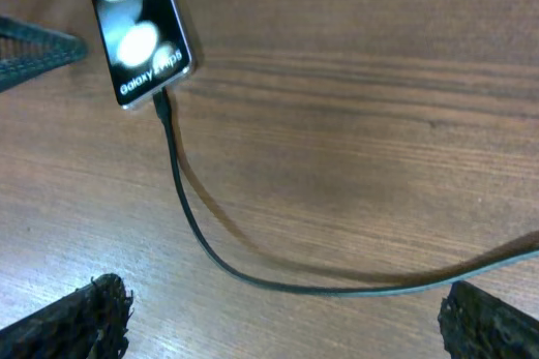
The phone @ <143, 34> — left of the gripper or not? Yes
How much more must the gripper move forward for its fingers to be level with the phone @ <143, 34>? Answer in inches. 8.2
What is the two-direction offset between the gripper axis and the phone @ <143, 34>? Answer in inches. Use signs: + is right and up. (-4.5, 2.4)
